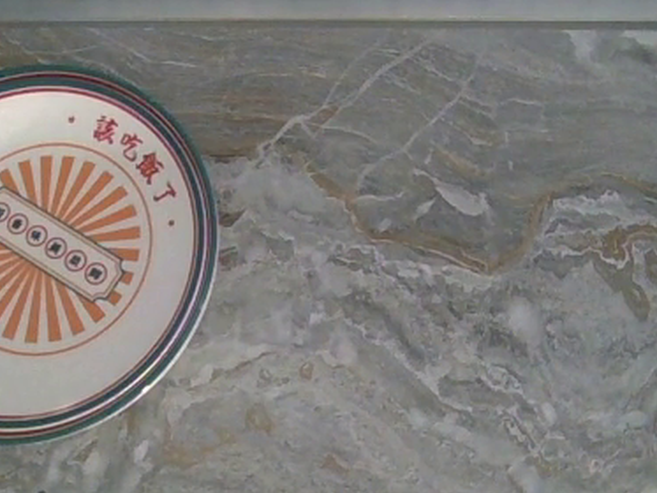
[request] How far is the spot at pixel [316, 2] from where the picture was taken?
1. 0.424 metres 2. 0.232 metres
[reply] 1
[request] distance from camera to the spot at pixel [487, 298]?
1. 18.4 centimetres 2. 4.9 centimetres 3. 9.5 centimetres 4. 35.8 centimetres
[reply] 4
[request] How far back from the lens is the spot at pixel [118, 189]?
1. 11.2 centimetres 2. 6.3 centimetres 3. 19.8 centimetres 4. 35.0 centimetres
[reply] 4
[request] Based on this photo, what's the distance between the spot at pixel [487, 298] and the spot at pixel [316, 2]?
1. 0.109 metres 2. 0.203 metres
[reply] 2
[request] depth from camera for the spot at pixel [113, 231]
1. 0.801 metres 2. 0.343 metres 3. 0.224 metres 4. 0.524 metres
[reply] 2
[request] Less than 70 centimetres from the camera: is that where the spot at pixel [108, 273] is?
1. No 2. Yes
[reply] 2
